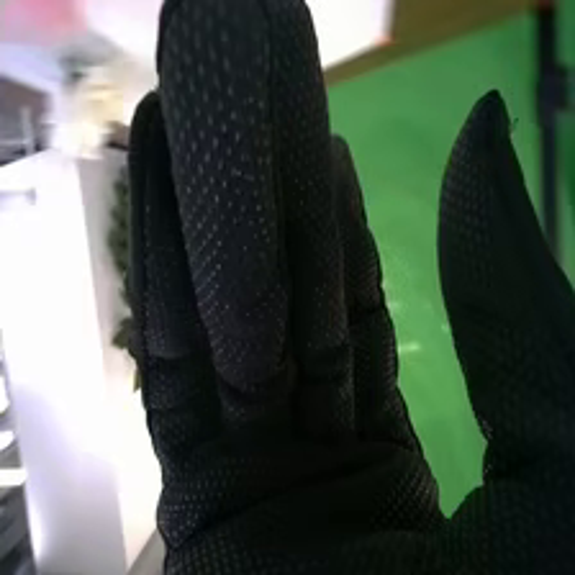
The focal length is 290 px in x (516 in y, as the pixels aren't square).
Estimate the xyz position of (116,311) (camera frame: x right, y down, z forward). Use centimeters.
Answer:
(-155.8, 13.3, 258.7)

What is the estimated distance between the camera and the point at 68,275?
2463 millimetres

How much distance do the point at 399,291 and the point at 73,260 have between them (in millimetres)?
2623

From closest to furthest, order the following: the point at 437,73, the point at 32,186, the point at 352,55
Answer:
the point at 352,55 < the point at 437,73 < the point at 32,186

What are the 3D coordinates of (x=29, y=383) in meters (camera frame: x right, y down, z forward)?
(-2.359, 0.500, 2.600)

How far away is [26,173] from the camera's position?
7.947 ft

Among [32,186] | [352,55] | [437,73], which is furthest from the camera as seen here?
[32,186]

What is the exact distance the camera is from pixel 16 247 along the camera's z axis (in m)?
2.505

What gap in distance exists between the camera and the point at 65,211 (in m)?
2.418

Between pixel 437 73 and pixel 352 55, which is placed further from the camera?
pixel 437 73

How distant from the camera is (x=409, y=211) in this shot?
1125 millimetres

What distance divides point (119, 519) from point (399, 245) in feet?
9.016

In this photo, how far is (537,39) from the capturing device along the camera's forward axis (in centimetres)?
33.4

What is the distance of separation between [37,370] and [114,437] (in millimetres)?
781

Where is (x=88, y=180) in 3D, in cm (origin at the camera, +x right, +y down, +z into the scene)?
(-167.6, -48.9, 238.8)

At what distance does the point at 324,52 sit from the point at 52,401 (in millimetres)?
3227

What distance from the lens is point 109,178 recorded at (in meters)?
2.542

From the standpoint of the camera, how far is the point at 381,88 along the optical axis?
1.106 m

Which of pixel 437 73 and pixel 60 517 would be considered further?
pixel 60 517

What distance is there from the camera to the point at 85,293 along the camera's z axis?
2.458m

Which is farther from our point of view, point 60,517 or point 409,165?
point 60,517

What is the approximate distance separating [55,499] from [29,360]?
75.3 centimetres

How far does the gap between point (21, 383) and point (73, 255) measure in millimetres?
894
